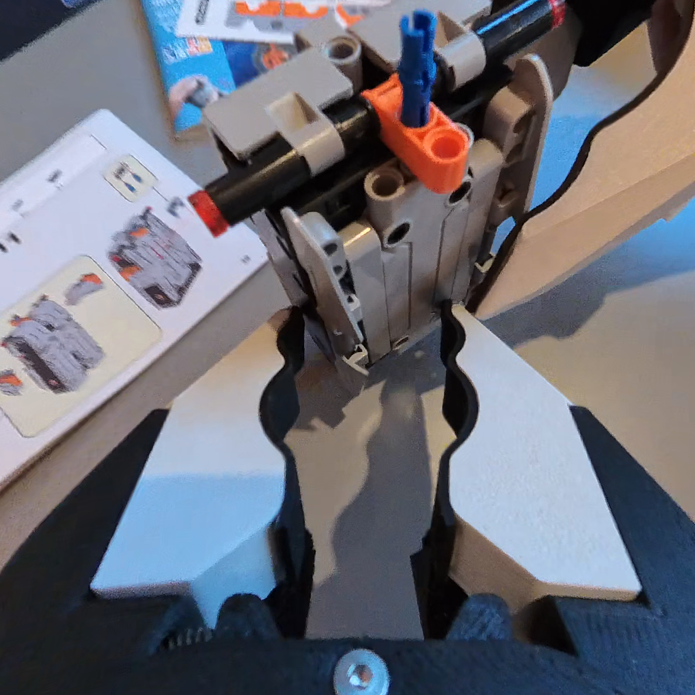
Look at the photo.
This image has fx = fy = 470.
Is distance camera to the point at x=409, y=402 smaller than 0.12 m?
No.
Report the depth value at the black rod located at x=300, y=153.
0.078 m from the camera.
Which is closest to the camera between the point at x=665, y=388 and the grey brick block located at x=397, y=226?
The grey brick block located at x=397, y=226, by the look of it.
